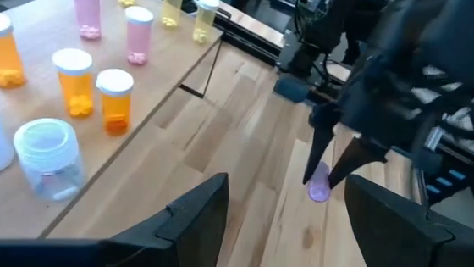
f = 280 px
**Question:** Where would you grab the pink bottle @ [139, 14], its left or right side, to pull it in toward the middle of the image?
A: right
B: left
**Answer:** A

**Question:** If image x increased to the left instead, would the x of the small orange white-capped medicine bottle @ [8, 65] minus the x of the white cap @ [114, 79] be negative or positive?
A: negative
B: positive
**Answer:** B

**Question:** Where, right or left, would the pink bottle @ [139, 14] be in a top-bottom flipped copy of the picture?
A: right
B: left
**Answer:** B

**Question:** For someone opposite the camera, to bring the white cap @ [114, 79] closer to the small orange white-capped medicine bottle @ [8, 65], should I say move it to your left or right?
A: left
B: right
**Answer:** B

